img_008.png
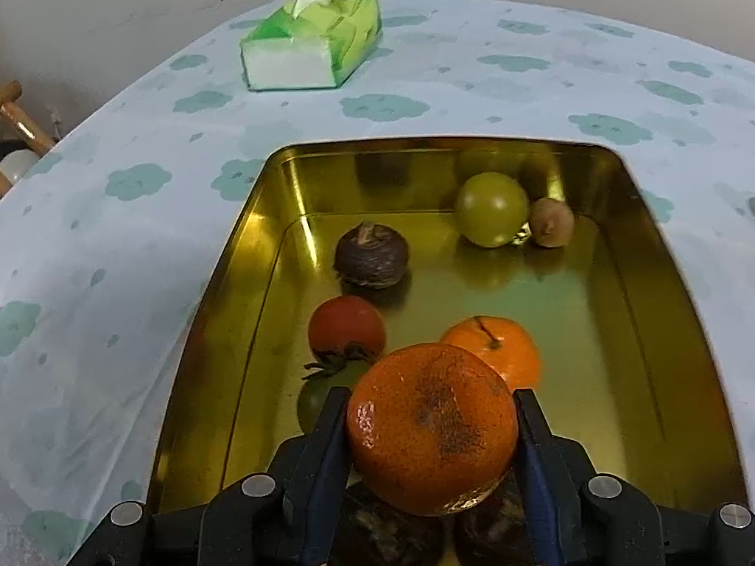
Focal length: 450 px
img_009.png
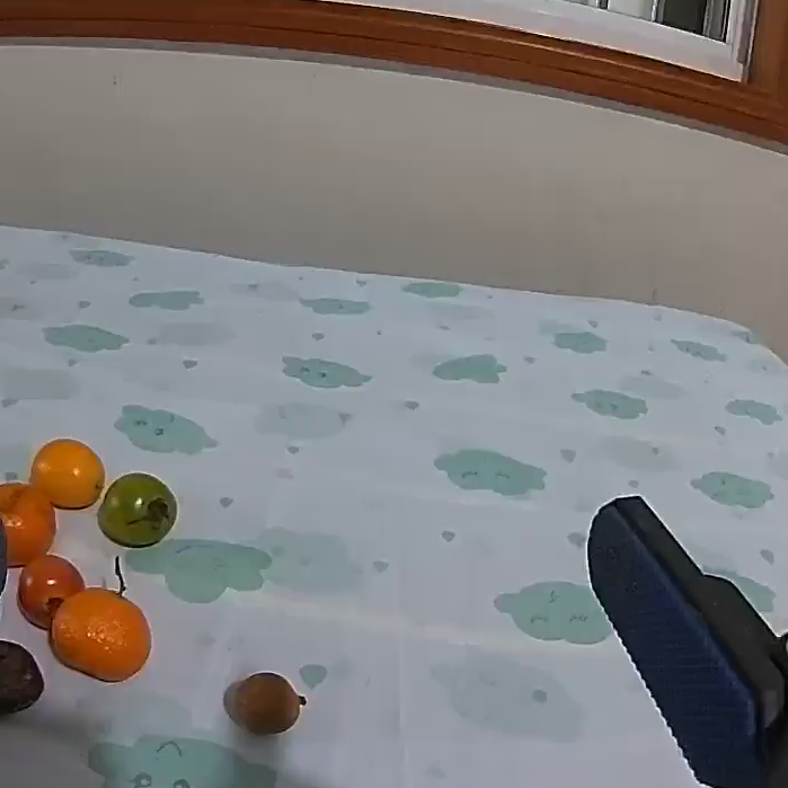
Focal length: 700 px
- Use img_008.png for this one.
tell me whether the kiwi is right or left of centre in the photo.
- Right
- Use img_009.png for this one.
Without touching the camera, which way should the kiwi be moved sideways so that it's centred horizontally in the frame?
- Right
